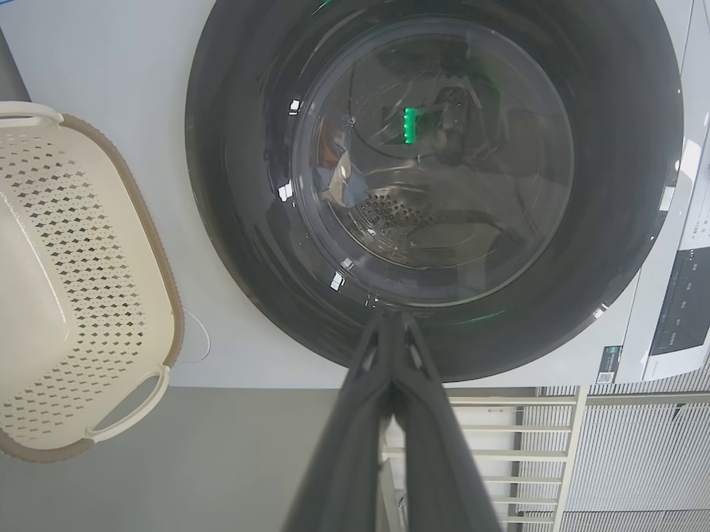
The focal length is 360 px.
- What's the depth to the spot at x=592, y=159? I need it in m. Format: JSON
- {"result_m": 0.334}
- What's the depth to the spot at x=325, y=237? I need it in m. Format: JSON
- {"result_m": 0.457}
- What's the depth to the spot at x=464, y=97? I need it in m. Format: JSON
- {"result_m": 0.375}
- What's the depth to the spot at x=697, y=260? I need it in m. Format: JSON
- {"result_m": 0.374}
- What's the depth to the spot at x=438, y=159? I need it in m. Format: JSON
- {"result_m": 0.409}
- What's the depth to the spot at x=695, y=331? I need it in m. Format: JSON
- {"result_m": 0.415}
